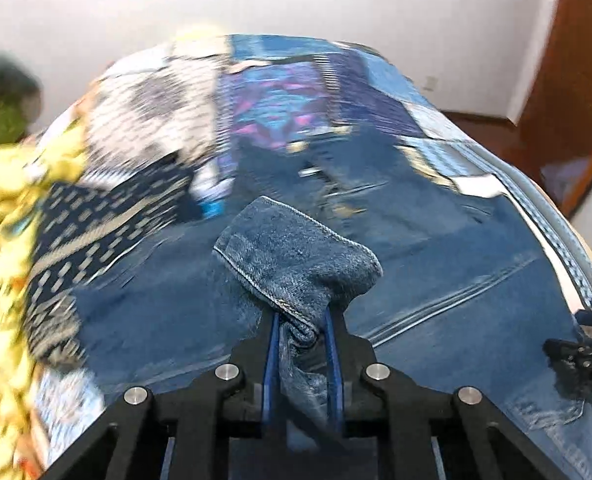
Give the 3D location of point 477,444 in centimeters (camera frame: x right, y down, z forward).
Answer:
(3.8, 4.3, 4.4)

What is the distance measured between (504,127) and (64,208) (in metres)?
2.461

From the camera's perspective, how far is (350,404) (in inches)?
2.58

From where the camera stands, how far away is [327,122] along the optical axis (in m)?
0.417

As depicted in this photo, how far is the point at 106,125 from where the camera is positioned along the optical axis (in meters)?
0.383

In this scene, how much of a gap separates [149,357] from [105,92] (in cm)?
44.1

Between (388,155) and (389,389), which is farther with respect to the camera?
(388,155)

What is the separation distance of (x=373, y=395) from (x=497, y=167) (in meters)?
0.501

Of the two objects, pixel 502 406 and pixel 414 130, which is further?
pixel 414 130

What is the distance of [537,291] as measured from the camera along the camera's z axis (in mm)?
232

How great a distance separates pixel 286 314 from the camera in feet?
0.343

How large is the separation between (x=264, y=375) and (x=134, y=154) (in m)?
0.443

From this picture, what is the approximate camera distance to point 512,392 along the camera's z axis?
169 millimetres

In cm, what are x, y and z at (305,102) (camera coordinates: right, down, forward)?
(1.4, -22.1, 44.7)

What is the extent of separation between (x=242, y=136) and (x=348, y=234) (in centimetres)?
26.0

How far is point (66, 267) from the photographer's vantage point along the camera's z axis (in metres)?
0.240

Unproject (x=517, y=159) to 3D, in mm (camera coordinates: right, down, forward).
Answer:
(1386, -507, 1466)

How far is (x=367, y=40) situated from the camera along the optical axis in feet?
4.010

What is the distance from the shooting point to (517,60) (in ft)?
4.404

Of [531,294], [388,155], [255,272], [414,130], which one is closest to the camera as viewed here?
[255,272]

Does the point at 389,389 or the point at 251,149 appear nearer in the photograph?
the point at 389,389

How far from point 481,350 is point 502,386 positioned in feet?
0.122

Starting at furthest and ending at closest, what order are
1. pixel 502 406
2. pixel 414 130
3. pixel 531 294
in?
pixel 414 130
pixel 531 294
pixel 502 406
